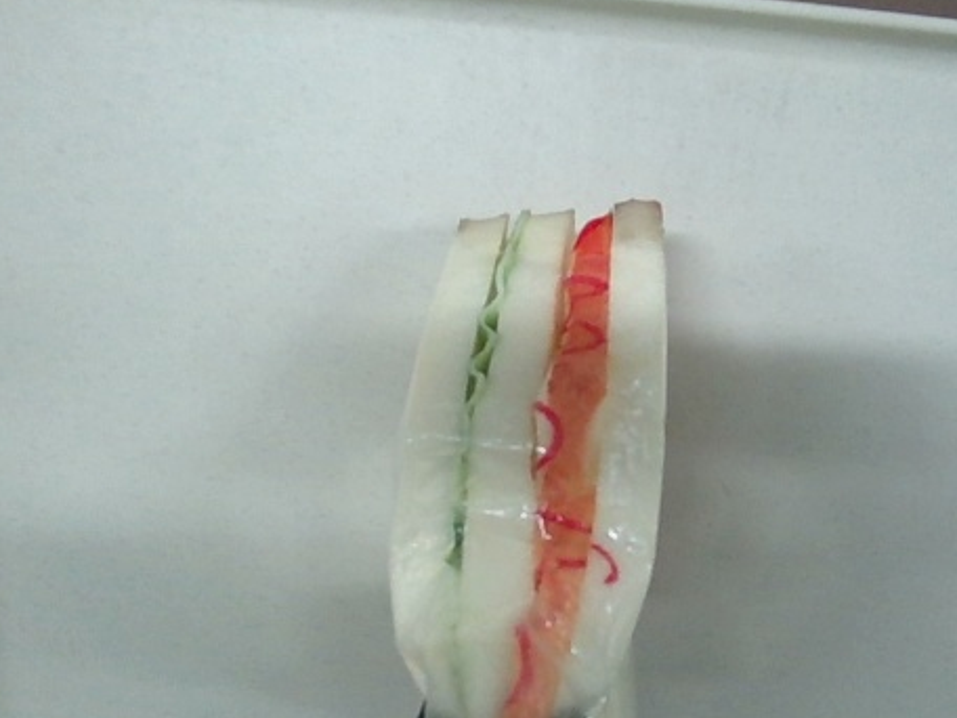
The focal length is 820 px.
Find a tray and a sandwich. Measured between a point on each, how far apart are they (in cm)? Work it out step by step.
Tray: pixel (152, 444), depth ~ 22.9 cm
Sandwich: pixel (529, 528), depth ~ 13.1 cm
Difference across the image ~ 11.3 cm
Depth difference = 22.9 - 13.1 = 9.8 cm
Straight-line distance = sqrt(difference across the image**2 + depth difference**2) = sqrt(11.3**2 + 9.8**2) = 15.0 cm
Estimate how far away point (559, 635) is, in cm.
12.5
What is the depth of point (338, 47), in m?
0.20
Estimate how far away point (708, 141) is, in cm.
21.0
